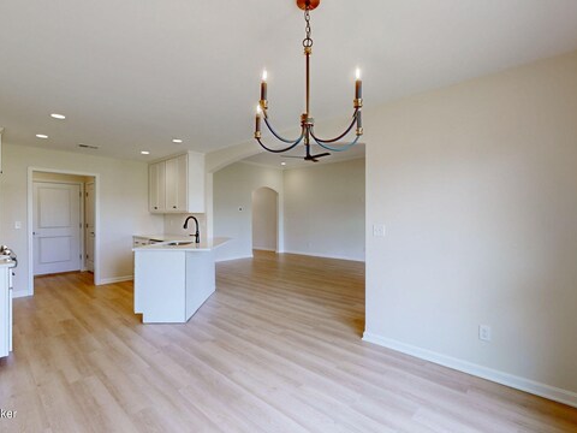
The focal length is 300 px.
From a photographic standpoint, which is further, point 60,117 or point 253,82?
point 60,117

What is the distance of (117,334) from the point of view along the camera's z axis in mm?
3204

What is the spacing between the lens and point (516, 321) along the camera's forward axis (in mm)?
2286

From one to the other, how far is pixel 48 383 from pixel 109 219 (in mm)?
3979

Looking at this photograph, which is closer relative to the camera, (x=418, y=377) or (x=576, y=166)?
(x=576, y=166)

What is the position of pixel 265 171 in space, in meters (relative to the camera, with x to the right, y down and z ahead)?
(-0.71, -1.36, 9.05)

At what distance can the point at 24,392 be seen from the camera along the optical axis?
2170 mm

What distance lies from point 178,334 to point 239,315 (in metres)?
0.81

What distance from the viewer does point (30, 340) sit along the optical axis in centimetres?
303

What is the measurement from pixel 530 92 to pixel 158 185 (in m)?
5.79

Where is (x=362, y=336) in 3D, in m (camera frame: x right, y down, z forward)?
(0.78, 1.27, 3.19)

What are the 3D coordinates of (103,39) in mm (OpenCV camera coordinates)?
(-1180, -1133, 1910)

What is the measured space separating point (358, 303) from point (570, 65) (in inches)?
131

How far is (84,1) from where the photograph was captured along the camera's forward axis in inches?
62.0

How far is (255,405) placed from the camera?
2.04 metres

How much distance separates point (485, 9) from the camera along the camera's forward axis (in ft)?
5.36

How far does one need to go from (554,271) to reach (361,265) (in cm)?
517

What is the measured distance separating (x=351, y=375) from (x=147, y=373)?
65.7 inches

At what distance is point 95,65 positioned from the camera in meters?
2.25

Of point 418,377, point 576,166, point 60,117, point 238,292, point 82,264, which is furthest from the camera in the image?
point 82,264

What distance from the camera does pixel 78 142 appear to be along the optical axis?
14.9 feet

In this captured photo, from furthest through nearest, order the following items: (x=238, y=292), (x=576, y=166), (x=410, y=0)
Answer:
(x=238, y=292)
(x=576, y=166)
(x=410, y=0)

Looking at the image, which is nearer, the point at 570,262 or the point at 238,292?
the point at 570,262
